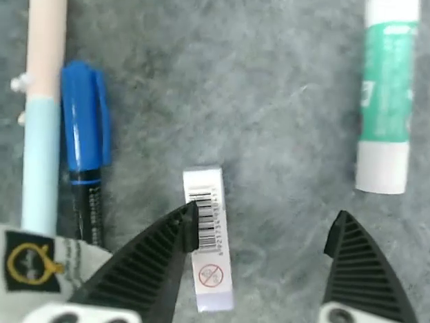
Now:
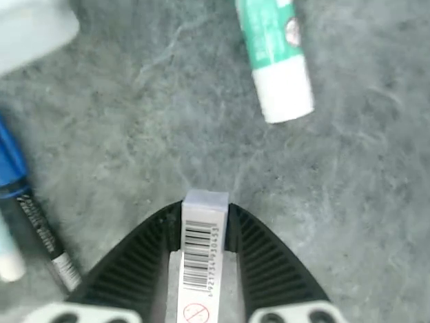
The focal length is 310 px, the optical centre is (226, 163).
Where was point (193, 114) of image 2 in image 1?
[288, 160]
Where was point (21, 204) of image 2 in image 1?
[90, 196]
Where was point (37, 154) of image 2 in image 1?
[127, 151]
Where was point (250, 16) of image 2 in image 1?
[381, 97]
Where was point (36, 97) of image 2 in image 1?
[153, 98]
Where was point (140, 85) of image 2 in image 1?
[253, 120]
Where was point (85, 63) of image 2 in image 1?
[213, 85]
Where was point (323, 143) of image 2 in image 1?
[389, 223]
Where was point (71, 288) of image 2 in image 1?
hidden
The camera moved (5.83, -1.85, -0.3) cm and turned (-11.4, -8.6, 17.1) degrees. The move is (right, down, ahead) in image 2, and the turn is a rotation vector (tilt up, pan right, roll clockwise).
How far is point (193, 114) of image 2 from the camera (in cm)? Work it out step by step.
Match in image 1: (288, 160)
Lens distortion: small
Corrected for the turn = (288, 160) rotated by (11.4, 8.6, -17.1) degrees = (327, 70)
Disparity in x = 327 − 193 = 134 px
Pixels from centre = 327 − 226 = 101 px
Depth = (focal length × move right − pixels from centre × move ahead) / disparity = (310 × 5.83 − 101 × (-0.3)) / 134 = (1807.3 − (-30.3)) / 134 = 1837.6 / 134 = 13.7 cm
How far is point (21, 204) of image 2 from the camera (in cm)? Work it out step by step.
Match in image 1: (90, 196)
Lens distortion: small
Corrected for the turn = (90, 196) rotated by (11.4, 8.6, -17.1) degrees = (149, 164)
Disparity in x = 149 − 21 = 128 px
Pixels from centre = 149 − 226 = -77 px
Depth = (focal length × move right − pixels from centre × move ahead) / disparity = (310 × 5.83 − (-77) × (-0.3)) / 128 = (1807.3 − 23.1) / 128 = 1784.2 / 128 = 13.9 cm
